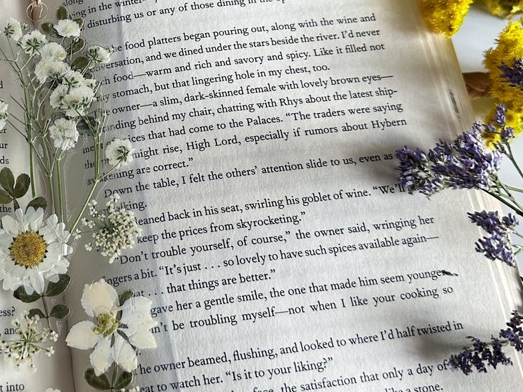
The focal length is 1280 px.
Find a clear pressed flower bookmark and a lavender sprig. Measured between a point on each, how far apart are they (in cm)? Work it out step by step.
Clear pressed flower bookmark: at (62, 252), depth ≈ 39.3 cm
Lavender sprig: at (457, 159), depth ≈ 40.1 cm
Offset in the image plane ≈ 12.7 cm
Depth offset = 40.1 - 39.3 = 0.8 cm
Straight-line distance = √(offset in the image plane² + depth offset²) = √(12.7² + 0.8²) = 12.7 cm
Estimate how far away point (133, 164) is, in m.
0.41
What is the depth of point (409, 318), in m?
0.39
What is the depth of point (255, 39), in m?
0.42
